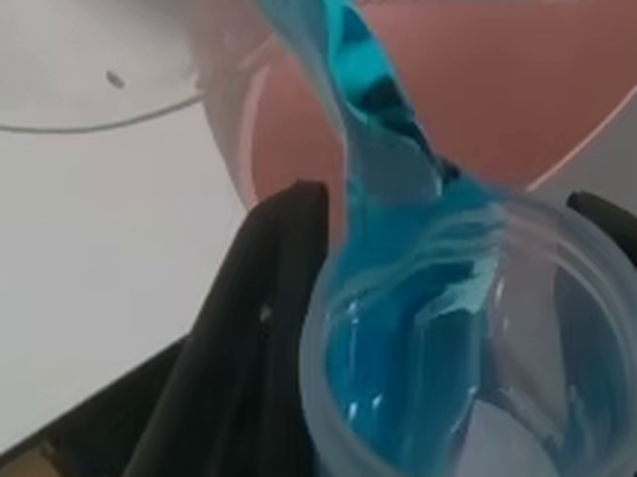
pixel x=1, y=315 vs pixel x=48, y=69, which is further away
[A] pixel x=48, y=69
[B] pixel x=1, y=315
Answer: [B]
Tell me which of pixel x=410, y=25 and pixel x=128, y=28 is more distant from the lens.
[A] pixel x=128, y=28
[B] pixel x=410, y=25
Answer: [B]
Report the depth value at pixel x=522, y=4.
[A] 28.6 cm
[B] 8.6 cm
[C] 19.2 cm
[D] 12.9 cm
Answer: [A]
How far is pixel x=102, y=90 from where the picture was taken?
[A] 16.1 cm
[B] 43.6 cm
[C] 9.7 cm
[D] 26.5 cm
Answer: [D]
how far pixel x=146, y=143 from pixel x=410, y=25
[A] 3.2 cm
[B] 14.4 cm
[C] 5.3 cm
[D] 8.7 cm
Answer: [D]
